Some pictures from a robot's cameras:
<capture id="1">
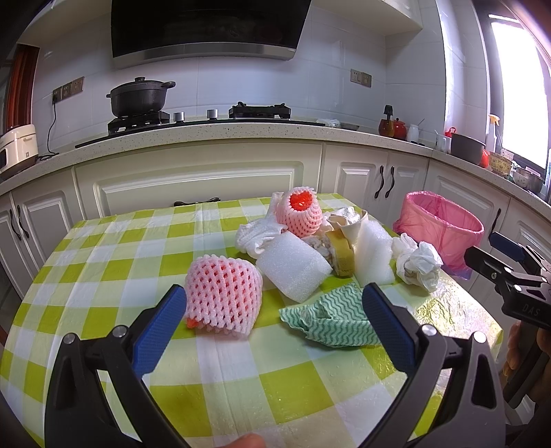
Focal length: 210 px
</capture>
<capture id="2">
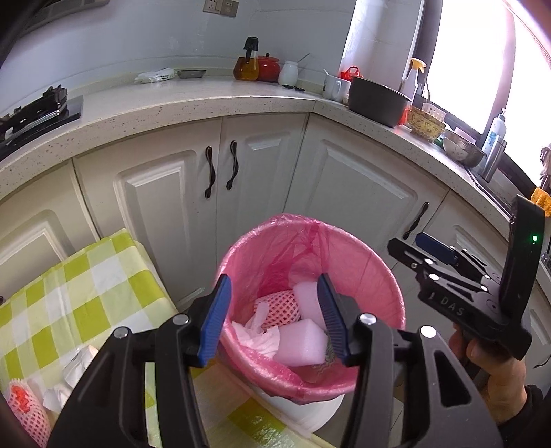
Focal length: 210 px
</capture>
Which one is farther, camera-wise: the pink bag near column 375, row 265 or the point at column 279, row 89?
the point at column 279, row 89
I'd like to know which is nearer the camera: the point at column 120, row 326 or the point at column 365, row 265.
the point at column 120, row 326
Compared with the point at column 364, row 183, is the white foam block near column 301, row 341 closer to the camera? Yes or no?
yes
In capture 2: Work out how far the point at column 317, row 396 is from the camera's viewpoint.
14.1 cm
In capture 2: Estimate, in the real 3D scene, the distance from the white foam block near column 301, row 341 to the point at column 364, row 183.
44.9 cm
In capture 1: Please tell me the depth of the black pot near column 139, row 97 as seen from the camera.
51.0 cm
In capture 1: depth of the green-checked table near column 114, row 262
29.8 cm
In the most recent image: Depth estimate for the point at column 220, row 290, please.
10.2 cm
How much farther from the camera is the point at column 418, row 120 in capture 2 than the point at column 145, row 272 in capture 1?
22.9 cm
